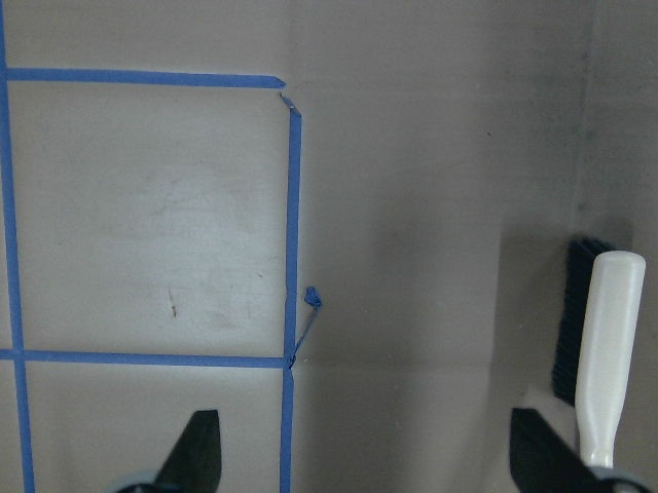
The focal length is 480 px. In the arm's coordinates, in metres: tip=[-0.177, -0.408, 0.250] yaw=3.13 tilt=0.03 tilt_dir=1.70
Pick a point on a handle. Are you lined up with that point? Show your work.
Handle: pixel (618, 274)
Where the gripper would land: (344, 274)
Error right in the picture ≈ 0.206 m
Error up in the picture ≈ 0.007 m
Picture right, in the arm's axes = (cos(yaw), sin(yaw)) = (cos(3.13), sin(3.13)) = (-1.000, 0.012)
Picture up, in the arm's axes = (-sin(yaw), cos(yaw)) = (-0.012, -1.000)
Move = error right × picture right + error up × picture up = 0.206 × (-1.000, 0.012) + 0.007 × (-0.012, -1.000) = (-0.206, -0.005) m
Goal = tip + move = (-0.177, -0.408) + (-0.206, -0.005) = (-0.383, -0.413) m
Distance to move = √((-0.206)² + (-0.005)²) = 0.206 m
Lined up (within 0.02 m)? 0.206 ≥ 0.02, so no
